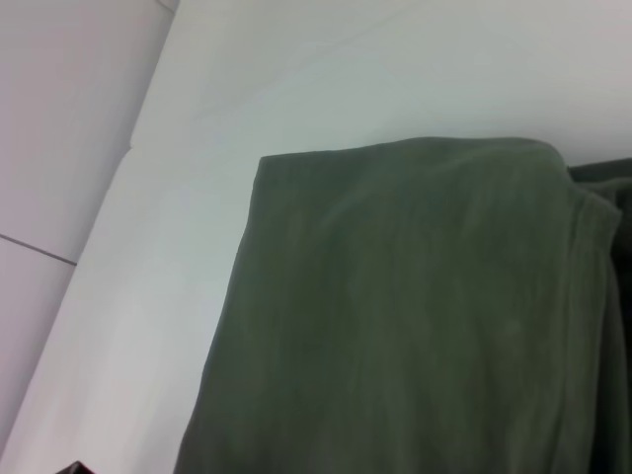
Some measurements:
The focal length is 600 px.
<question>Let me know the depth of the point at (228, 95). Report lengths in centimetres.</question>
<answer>It's roughly 59.7 cm from the lens.</answer>
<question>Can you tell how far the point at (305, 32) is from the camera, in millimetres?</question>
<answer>The point at (305, 32) sits about 518 mm away.</answer>
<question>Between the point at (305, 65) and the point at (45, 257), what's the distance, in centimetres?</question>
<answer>It's about 45.5 cm.</answer>
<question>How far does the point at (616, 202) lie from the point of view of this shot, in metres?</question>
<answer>The depth is 0.236 m.</answer>
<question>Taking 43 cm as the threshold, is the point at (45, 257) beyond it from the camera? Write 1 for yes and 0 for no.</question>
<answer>1</answer>
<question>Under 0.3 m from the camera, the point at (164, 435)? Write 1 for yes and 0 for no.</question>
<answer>0</answer>
